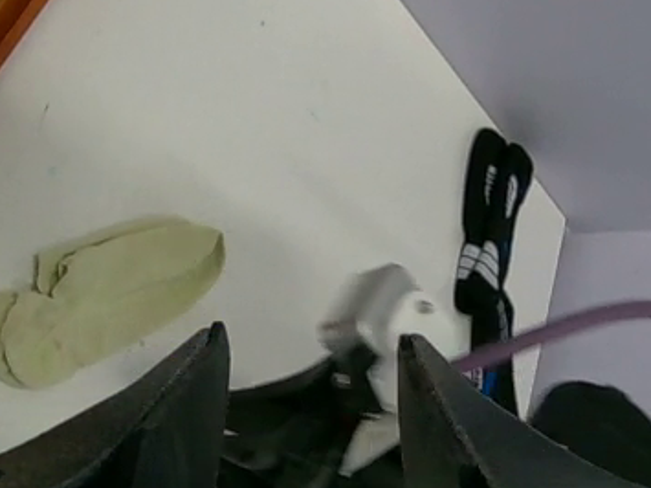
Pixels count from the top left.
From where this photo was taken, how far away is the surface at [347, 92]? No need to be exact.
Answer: It's 66 centimeters away.
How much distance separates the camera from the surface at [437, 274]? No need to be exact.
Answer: 77 centimeters.
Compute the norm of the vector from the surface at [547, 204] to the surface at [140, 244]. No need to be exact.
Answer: Somewhere around 67 centimeters.
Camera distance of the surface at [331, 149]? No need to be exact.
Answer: 64 centimeters or so.
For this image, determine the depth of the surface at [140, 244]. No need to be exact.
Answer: About 47 centimeters from the camera.
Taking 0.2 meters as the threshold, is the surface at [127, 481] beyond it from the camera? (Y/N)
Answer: N
